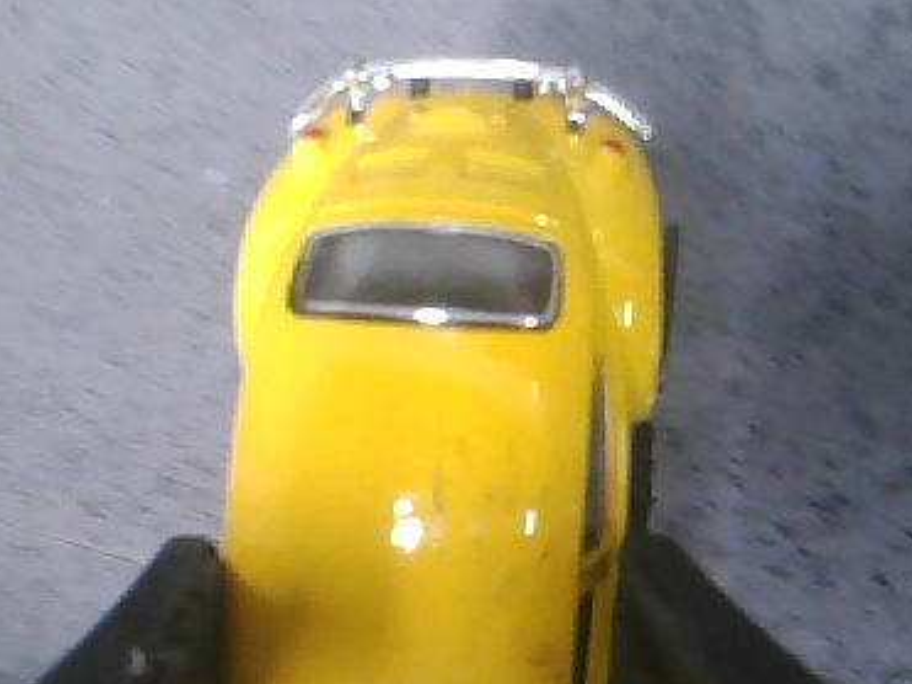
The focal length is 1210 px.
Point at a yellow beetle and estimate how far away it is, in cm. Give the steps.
Position in the image: (448, 298)
Edges: (230, 511), (623, 534)
Size in the image = √((623 - 230)² + (534 - 511)²) = 394 px
Actual size ≈ 3.5 cm
Distance from the camera = focal length × actual size / size in the image = 1210 × 3.5 / 394 = 10.7 cm
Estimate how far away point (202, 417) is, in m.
0.28
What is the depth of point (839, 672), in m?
0.19
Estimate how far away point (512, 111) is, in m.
0.12
